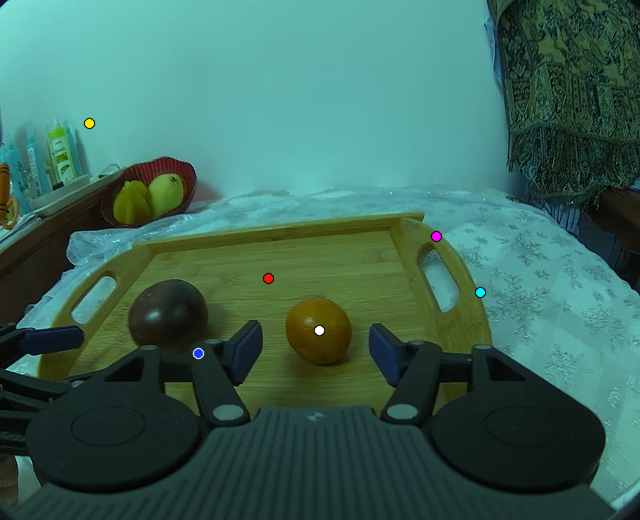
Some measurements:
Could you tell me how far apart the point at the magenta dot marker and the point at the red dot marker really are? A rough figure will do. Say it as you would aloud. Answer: sixteen centimetres
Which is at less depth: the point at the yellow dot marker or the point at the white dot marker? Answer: the point at the white dot marker
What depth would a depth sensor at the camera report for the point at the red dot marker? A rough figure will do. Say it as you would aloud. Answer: twenty-eight centimetres
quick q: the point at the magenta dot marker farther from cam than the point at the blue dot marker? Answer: yes
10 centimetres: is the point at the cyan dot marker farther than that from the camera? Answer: yes
